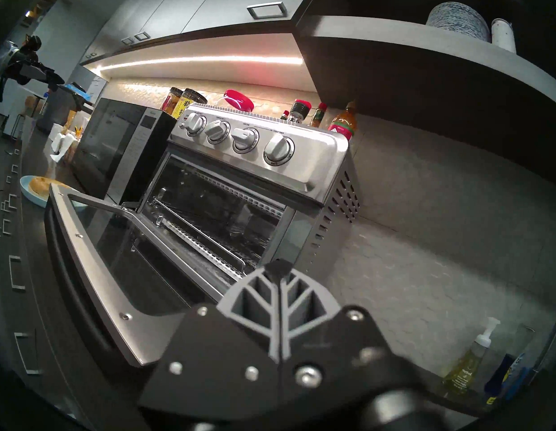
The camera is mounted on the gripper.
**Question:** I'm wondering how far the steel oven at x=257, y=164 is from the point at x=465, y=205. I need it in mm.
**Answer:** Looks like 562mm.

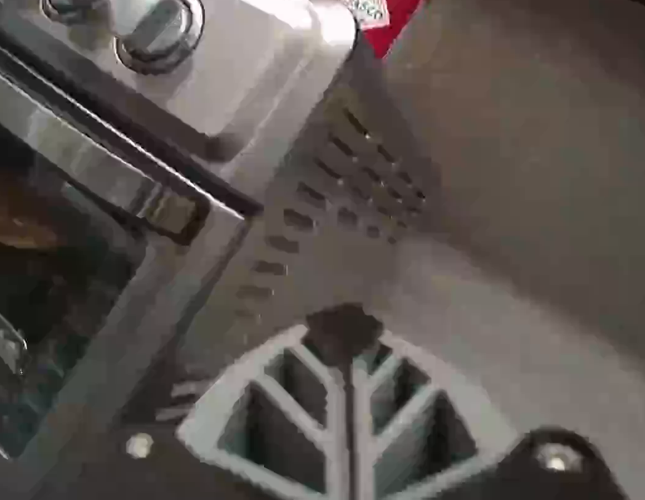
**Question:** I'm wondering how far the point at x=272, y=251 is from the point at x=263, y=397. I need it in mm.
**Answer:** Looks like 225mm.

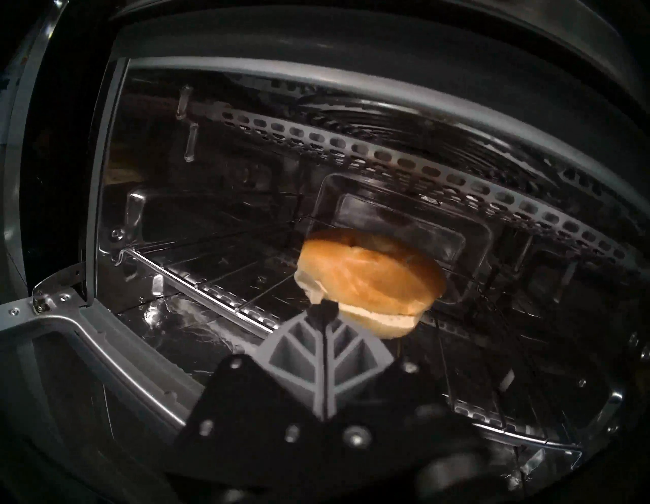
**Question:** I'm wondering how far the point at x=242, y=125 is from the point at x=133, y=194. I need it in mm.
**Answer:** Looks like 86mm.

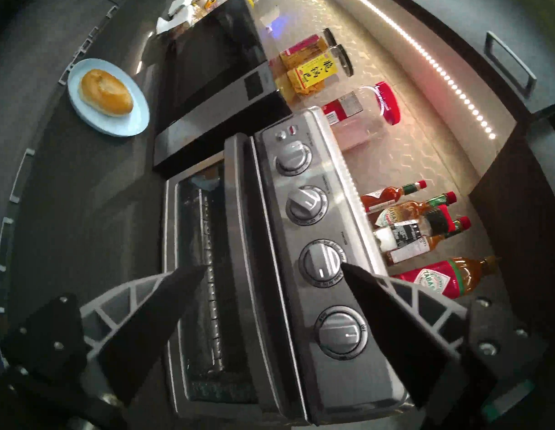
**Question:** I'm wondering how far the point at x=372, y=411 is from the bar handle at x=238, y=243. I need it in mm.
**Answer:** Looks like 209mm.

